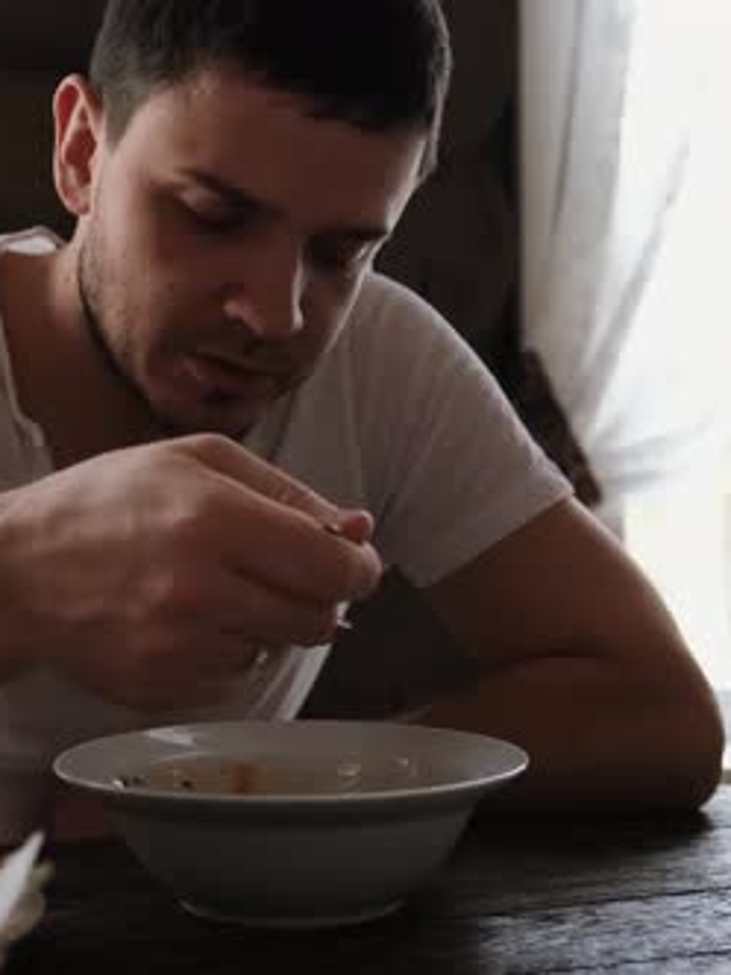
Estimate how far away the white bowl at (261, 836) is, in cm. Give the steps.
Edge pixels: (52, 767), (527, 767)
Real span ≈ 24.3 cm
Apparent span = 527 - 52 = 475 px
Focal length ≈ 1570 px
Depth = focal length · real span / apparent span = 1570 · 24.3 / 475 = 80.3 cm
